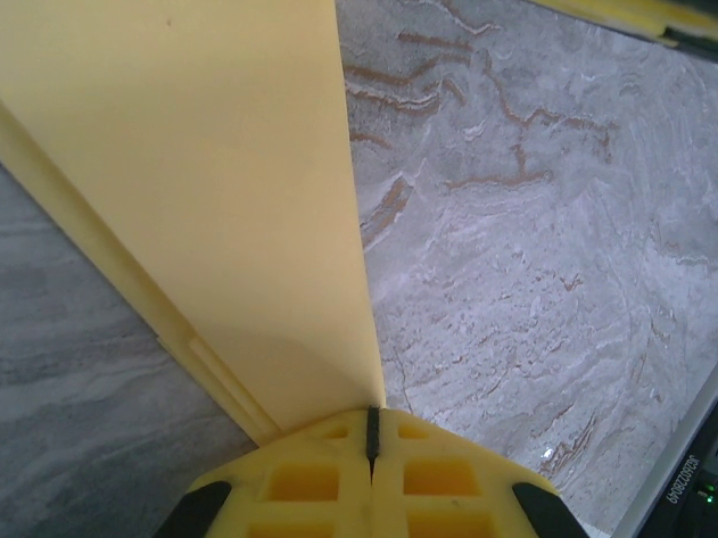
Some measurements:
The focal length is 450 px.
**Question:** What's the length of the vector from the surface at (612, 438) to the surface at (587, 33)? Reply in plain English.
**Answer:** The distance is about 165 mm.

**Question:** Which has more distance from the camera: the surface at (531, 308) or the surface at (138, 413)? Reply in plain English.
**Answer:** I'd go with the surface at (531, 308).

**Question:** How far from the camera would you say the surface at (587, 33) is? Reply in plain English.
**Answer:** 130 mm or so.

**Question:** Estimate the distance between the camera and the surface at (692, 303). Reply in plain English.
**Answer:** That's 242 mm.

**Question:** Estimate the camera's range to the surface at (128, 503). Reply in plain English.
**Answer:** I'd estimate 67 mm.

